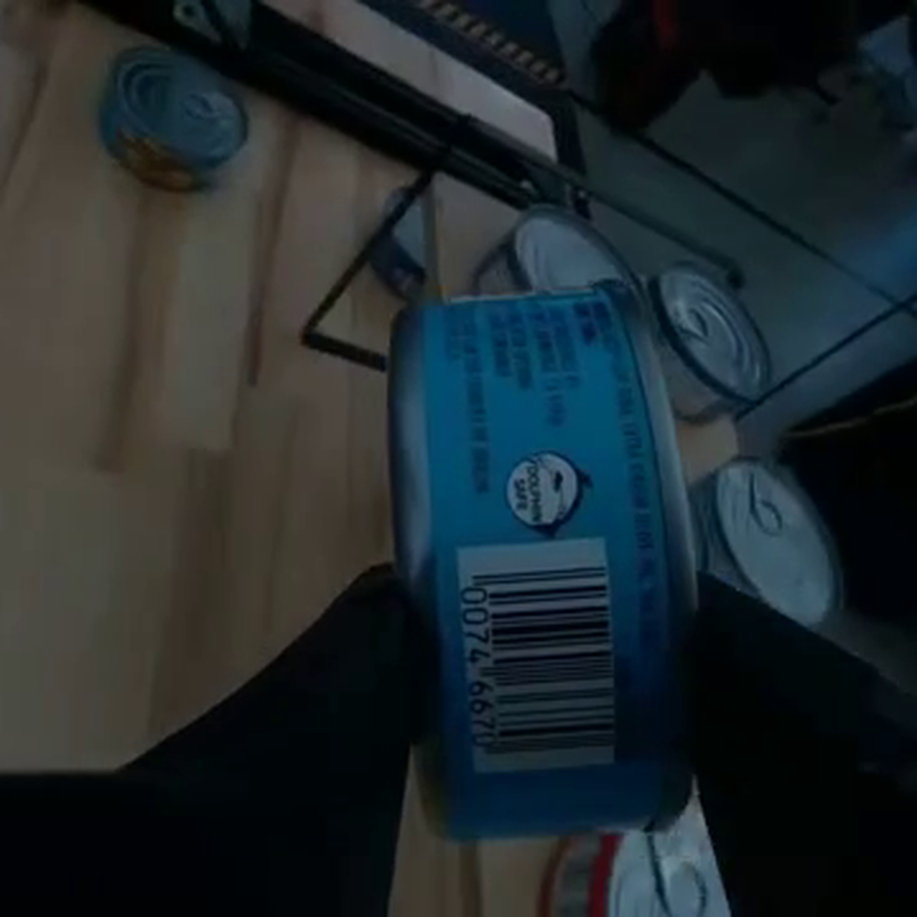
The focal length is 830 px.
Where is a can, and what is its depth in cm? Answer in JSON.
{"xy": [543, 548], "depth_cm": 9.5}
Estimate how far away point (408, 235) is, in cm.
57.4
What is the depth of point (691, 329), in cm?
41.9
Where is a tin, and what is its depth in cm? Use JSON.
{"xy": [765, 536], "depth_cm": 37.3}
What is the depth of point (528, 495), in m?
0.10
